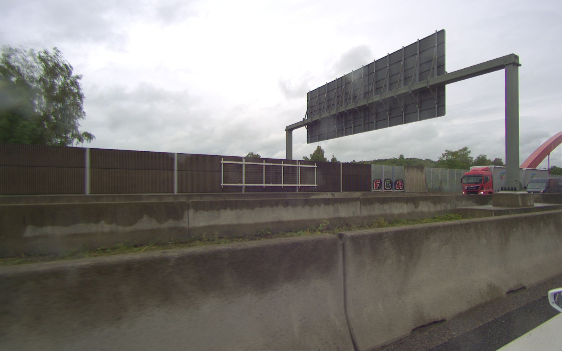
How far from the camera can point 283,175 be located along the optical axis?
95.3ft

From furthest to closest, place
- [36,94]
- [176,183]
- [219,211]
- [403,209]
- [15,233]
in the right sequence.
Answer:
[36,94] → [176,183] → [403,209] → [219,211] → [15,233]

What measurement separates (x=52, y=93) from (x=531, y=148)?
279 ft

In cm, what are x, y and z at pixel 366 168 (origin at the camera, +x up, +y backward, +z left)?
(110, -3476, -1004)

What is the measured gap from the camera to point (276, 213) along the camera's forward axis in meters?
8.61

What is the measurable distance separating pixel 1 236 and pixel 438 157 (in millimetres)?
60320

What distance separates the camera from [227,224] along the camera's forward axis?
25.5 feet

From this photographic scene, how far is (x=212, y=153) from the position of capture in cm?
2528

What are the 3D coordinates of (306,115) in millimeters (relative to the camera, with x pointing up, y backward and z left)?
(5979, -28992, -2297)

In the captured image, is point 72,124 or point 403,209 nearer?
point 403,209

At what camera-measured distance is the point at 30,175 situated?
19.0 meters

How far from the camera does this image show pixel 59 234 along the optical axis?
5972 mm

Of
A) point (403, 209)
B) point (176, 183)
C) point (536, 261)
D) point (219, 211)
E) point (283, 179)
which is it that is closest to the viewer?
point (536, 261)

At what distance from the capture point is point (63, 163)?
783 inches

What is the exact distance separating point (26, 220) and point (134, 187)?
1764cm

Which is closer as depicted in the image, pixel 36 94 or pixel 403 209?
pixel 403 209

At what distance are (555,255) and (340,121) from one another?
20340 mm

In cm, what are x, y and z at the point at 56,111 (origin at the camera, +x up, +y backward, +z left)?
(711, -3220, 2530)

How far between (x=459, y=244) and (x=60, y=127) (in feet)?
127

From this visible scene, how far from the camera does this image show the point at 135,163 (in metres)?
22.1

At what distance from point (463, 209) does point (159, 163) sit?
20.8 meters

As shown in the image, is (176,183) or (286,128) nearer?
(176,183)

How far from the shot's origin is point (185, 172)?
951 inches
